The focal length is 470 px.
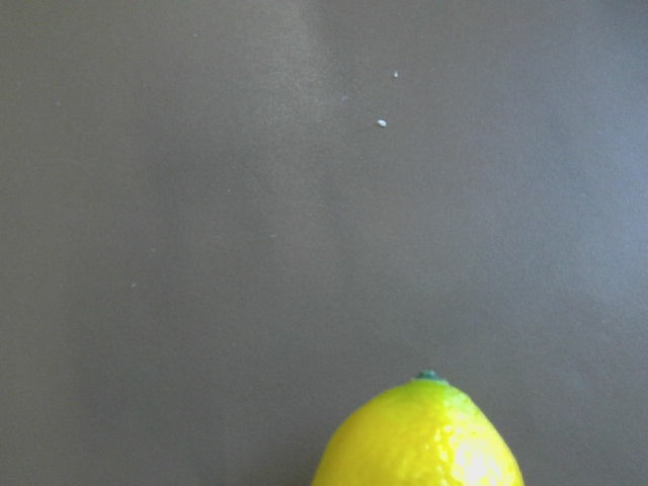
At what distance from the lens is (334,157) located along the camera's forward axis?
7.58 inches

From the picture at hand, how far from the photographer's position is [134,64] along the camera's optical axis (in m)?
0.21

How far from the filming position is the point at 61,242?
18.6cm

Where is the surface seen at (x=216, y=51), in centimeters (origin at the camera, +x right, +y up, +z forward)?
(-4.8, 8.4, 20.7)

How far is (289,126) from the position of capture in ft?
0.65

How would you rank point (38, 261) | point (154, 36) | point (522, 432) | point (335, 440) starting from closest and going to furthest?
point (335, 440) → point (522, 432) → point (38, 261) → point (154, 36)

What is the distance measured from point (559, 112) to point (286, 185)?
0.386 feet

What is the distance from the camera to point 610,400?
6.52 inches

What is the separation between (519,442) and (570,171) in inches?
4.17

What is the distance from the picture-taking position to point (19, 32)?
0.697 ft

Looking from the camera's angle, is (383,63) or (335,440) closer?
(335,440)

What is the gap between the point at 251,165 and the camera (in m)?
0.19

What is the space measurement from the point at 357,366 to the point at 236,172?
91 millimetres

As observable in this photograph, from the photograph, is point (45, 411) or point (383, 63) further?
point (383, 63)

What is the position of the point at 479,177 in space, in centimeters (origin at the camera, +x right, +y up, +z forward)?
(6.2, 2.6, 18.8)

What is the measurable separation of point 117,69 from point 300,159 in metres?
0.09

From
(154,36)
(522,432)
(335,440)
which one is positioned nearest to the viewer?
(335,440)

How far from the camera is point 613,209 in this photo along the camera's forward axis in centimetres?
18.3

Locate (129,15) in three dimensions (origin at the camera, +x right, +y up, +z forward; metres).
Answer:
(-0.089, 0.103, 0.213)

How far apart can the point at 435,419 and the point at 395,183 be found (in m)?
0.10

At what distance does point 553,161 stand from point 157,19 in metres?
0.18

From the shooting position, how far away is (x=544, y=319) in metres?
0.17
